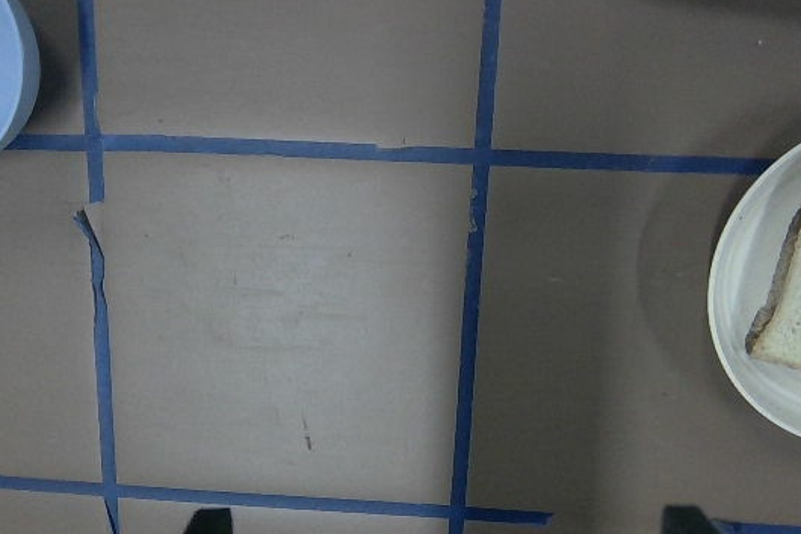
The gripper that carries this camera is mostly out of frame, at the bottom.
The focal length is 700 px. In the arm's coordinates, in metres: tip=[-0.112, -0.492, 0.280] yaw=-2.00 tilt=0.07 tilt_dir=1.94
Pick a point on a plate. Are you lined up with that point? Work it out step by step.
Plate: pixel (747, 285)
Spot straight below the gripper: (431, 288)
Error right in the picture ≈ 0.191 m
Error up in the picture ≈ 0.001 m
Picture right, in the arm's axes = (cos(yaw), sin(yaw)) = (cos(-2.00), sin(-2.00)) = (-0.416, -0.909)
Picture up, in the arm's axes = (-sin(yaw), cos(yaw)) = (0.909, -0.416)
Move = error right × picture right + error up × picture up = 0.191 × (-0.416, -0.909) + 0.001 × (0.909, -0.416) = (-0.079, -0.174) m
New position = tip + move = (-0.112, -0.492) + (-0.079, -0.174) = (-0.191, -0.666) m
Distance to move = √((-0.079)² + (-0.174)²) = 0.191 m
Lined up (within 0.02 m)? 0.191 ≥ 0.02, so no
